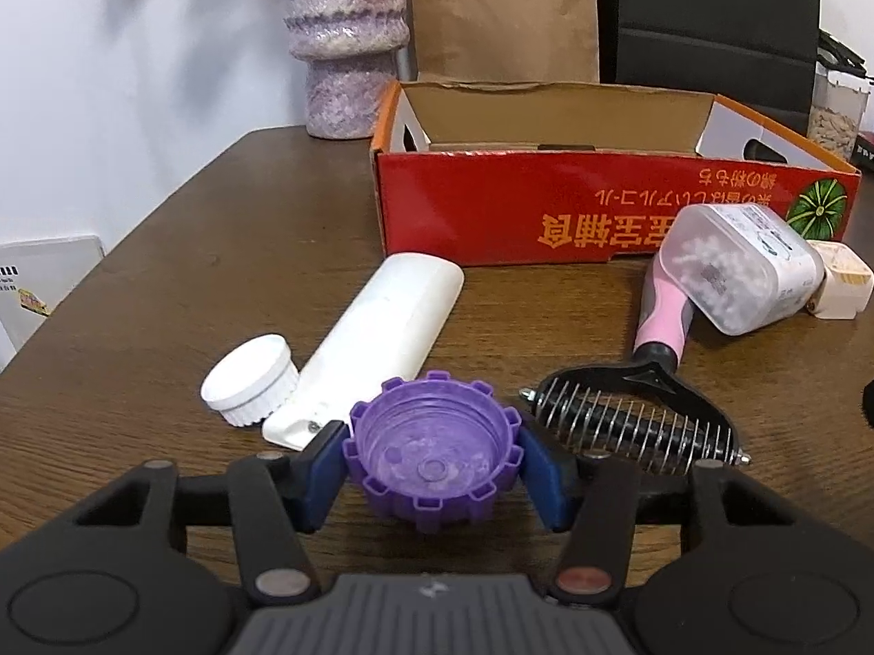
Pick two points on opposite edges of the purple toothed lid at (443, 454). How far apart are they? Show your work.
Physical size ~ 5.0 cm
Opposite edges: (350, 428), (517, 475)
Size in pixels = sqrt((517 - 350)**2 + (475 - 428)**2) = 173 px
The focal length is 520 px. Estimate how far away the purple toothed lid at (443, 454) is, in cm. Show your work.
Distance from the camera = focal length * physical size / size in pixels = 520 * 5.0 / 173 = 15.0 cm
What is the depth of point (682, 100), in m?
0.450
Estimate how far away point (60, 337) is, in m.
0.255
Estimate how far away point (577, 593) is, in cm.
5.8
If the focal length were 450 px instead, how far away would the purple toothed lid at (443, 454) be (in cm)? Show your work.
Distance from the camera = focal length * physical size / size in pixels = 450 * 5.0 / 173 = 13.0 cm
